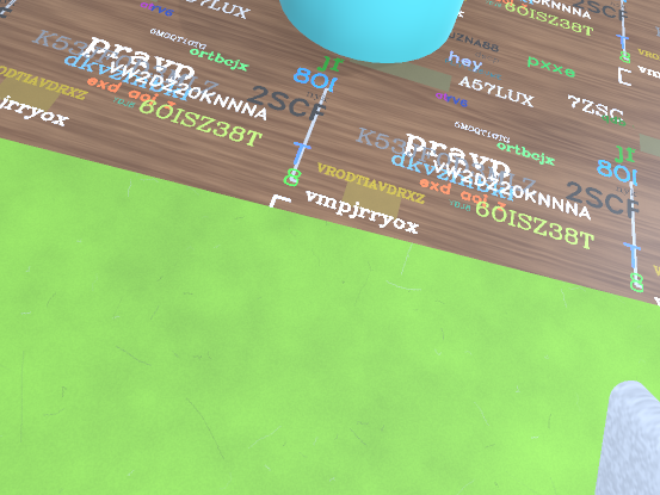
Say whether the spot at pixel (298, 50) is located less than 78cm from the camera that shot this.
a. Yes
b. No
a. Yes
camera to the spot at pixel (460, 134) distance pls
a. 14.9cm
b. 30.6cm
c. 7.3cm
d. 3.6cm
b. 30.6cm
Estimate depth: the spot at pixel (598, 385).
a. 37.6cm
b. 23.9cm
b. 23.9cm
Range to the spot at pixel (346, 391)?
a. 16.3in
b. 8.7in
b. 8.7in
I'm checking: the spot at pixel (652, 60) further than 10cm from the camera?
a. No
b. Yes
b. Yes
